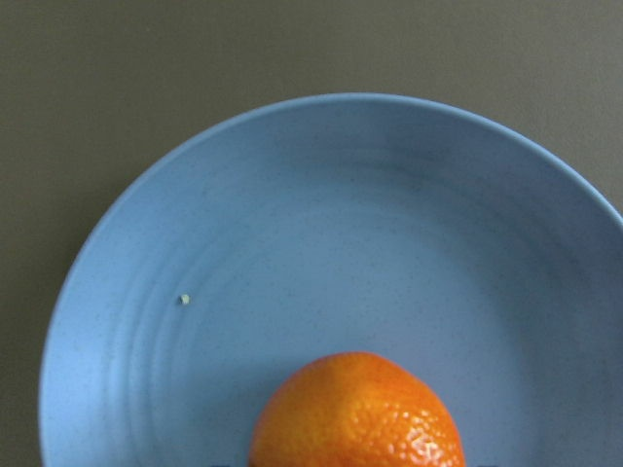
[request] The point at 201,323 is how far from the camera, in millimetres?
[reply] 206 mm
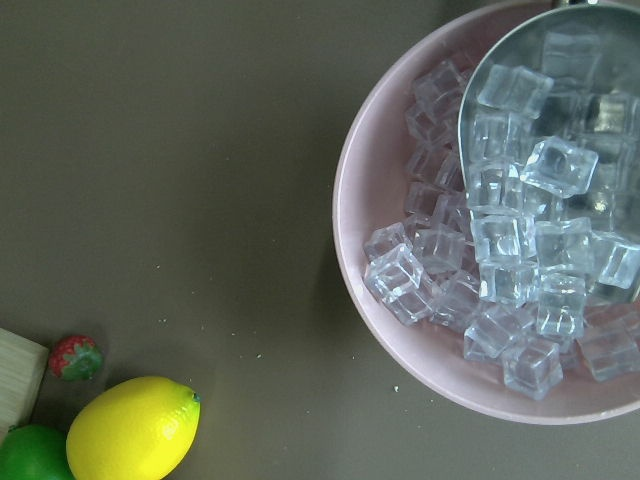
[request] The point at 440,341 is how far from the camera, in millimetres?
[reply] 277 mm
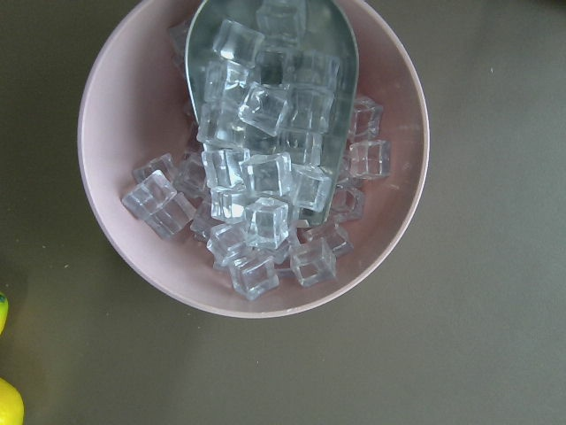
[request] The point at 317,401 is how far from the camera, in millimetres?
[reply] 346 mm
